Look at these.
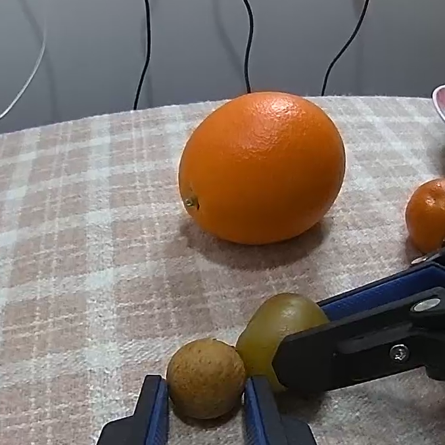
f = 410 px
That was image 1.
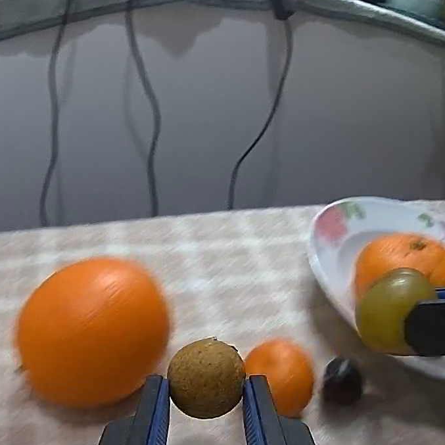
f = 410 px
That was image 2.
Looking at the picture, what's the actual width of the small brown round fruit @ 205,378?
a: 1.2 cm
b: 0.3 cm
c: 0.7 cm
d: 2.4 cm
d
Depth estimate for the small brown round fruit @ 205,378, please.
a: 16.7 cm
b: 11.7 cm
b
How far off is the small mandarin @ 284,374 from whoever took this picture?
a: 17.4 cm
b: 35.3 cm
a
